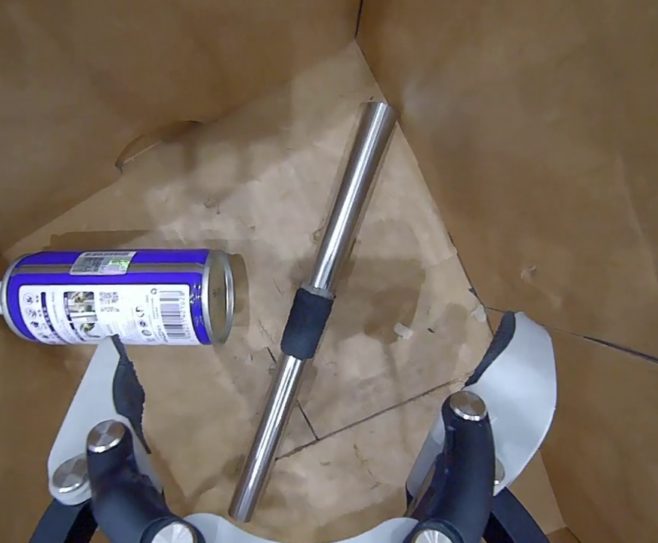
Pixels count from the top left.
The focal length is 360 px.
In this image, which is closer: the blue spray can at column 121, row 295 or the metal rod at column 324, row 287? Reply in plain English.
For the blue spray can at column 121, row 295 versus the metal rod at column 324, row 287, closer to the camera is the blue spray can.
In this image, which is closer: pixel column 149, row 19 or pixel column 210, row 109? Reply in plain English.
For pixel column 149, row 19 versus pixel column 210, row 109, closer to the camera is pixel column 149, row 19.
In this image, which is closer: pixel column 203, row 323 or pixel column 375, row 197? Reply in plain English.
For pixel column 203, row 323 versus pixel column 375, row 197, closer to the camera is pixel column 203, row 323.
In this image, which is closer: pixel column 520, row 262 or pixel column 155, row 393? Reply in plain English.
For pixel column 520, row 262 versus pixel column 155, row 393, closer to the camera is pixel column 520, row 262.
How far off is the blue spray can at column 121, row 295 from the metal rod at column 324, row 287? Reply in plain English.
The vector from the metal rod at column 324, row 287 to the blue spray can at column 121, row 295 has a length of 8.9 centimeters.
